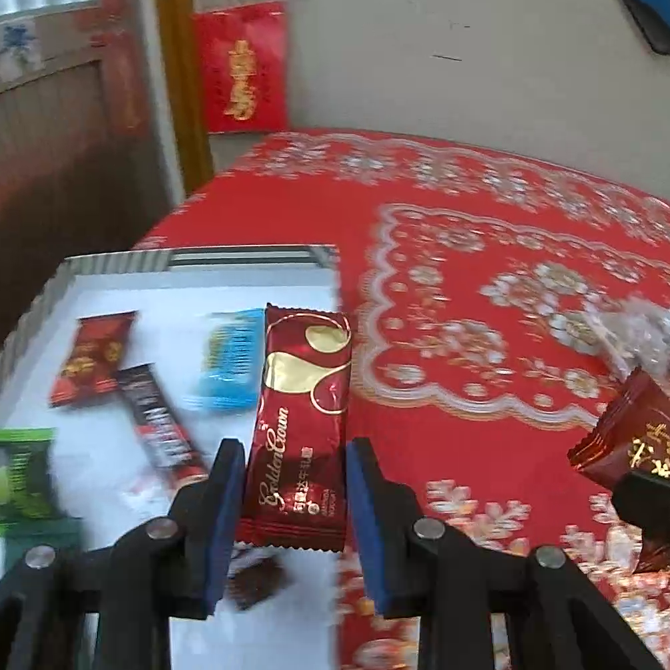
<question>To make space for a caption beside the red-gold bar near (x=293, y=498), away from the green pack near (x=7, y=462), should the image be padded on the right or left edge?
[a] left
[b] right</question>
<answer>b</answer>
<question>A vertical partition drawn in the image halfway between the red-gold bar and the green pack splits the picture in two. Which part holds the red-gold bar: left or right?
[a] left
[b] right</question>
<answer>b</answer>
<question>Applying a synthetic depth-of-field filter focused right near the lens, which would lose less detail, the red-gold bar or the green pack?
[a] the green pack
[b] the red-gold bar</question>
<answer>b</answer>
